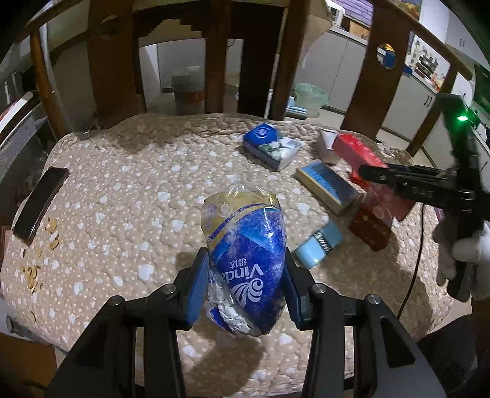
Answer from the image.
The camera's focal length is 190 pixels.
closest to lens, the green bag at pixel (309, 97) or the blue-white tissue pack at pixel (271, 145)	blue-white tissue pack
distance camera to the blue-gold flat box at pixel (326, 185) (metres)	0.23
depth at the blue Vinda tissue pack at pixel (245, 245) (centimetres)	10
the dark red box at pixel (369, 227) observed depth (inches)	7
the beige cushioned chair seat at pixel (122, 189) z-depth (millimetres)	216
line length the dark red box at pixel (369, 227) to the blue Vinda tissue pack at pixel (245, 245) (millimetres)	173
